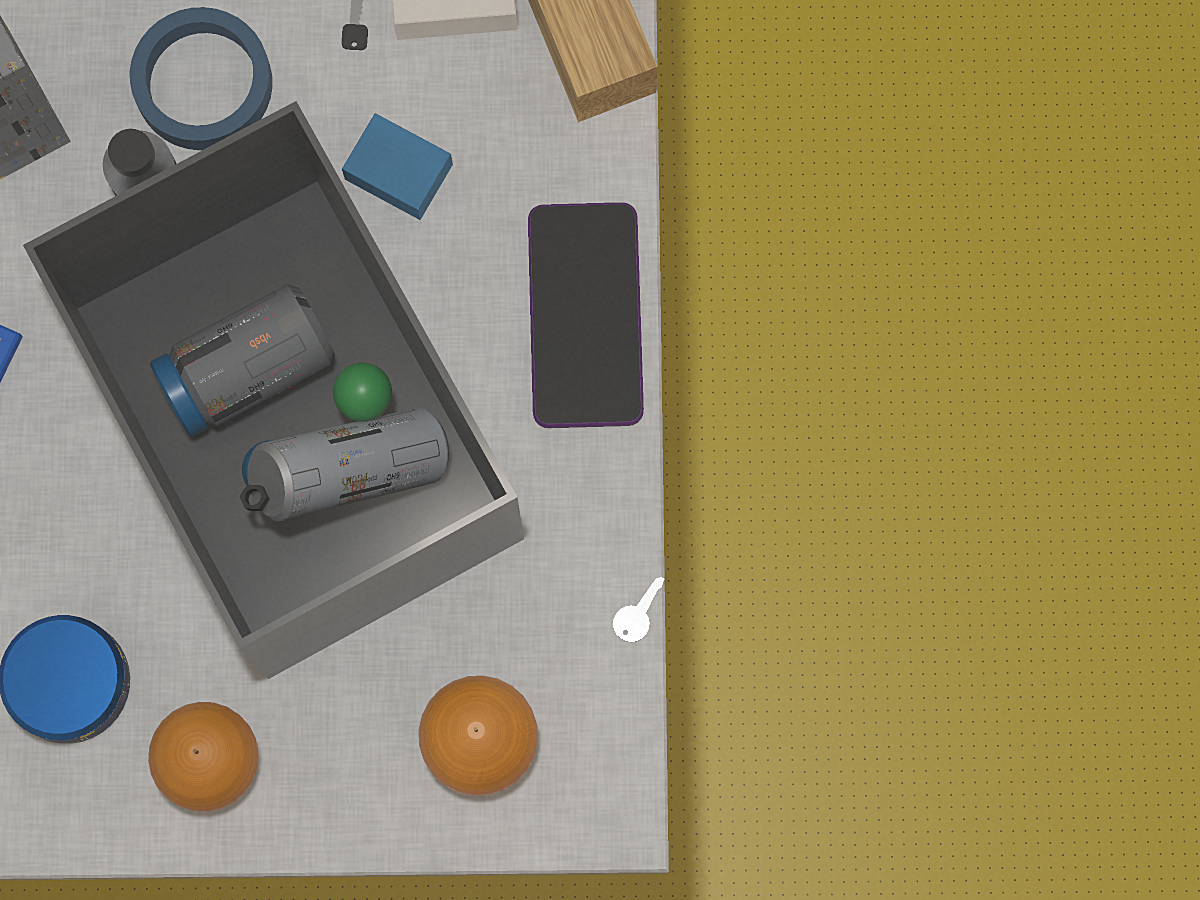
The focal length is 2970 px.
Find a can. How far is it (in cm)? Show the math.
Position in the image: (349, 463)
Edges: (259, 484), (446, 438)
Apparent size = √((446 − 259)² + (484 − 438)²) = 193 px
Actual size ≈ 13.6 cm
Depth = focal length × actual size / apparent size = 2970 × 13.6 / 193 = 209.3 cm
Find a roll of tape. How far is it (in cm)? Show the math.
Position in the image: (179, 30)
Edges: (138, 107), (261, 42)
Apparent size = √((261 − 138)² + (107 − 42)²) = 139 px
Actual size ≈ 9.8 cm
Depth = focal length × actual size / apparent size = 2970 × 9.8 / 139 = 209.4 cm
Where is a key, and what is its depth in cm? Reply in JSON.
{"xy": [636, 616], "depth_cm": 204.1}
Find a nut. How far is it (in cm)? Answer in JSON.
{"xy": [247, 494], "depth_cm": 196.2}
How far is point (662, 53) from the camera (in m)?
2.974
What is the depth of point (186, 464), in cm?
206.2
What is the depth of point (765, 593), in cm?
287.2
